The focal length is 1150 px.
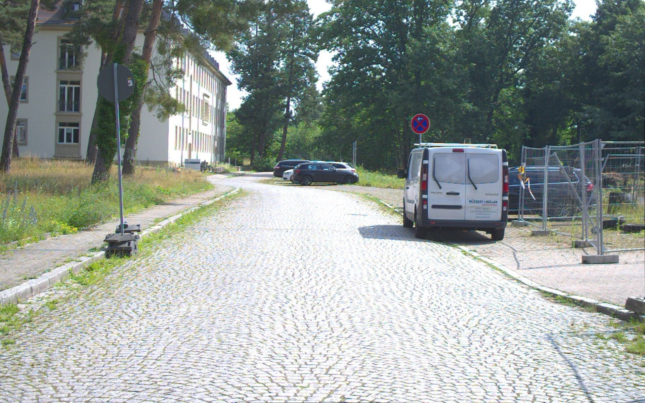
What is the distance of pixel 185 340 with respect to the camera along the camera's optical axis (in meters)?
9.77

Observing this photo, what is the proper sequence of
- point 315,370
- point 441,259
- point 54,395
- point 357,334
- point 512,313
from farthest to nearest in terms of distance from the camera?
point 441,259, point 512,313, point 357,334, point 315,370, point 54,395

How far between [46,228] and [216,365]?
1167cm

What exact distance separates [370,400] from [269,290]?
5899 millimetres

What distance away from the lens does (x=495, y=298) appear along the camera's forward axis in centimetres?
1362

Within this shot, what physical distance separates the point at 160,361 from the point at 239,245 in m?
11.0

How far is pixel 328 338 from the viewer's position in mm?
9946

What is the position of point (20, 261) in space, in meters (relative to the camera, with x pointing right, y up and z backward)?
(-3.96, -0.84, -15.20)

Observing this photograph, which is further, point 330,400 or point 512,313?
point 512,313

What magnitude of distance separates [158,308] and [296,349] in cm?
266

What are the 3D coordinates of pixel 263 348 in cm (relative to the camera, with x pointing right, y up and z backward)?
(-46, -122, -930)

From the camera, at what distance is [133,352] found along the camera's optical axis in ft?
29.8

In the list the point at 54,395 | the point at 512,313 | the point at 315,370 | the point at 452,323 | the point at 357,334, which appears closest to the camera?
the point at 54,395

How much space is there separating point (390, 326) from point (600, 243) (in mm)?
12213

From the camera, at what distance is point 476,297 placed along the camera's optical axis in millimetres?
13599

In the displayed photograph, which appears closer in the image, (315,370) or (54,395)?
(54,395)

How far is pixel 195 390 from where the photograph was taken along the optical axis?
7583 mm

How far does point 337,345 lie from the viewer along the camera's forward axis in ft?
31.2

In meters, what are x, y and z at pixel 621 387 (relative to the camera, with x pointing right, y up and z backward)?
(2.18, -1.37, -8.31)

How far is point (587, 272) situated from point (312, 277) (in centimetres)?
459

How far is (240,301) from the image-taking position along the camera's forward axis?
39.8 ft

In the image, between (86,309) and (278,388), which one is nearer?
(278,388)

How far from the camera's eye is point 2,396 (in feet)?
24.3
